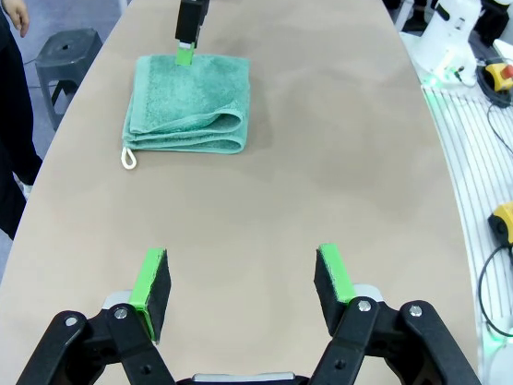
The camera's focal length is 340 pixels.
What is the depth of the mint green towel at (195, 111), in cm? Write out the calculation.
Physical size: about 17.2 cm
Opposite edges: (127, 111), (248, 111)
Size in the image = 248 - 127 = 121 px
Depth = focal length * physical size / size in the image = 340 * 17.2 / 121 = 48.3 cm
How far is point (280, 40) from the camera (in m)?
0.591
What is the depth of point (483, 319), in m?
0.447
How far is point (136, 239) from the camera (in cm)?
36.9
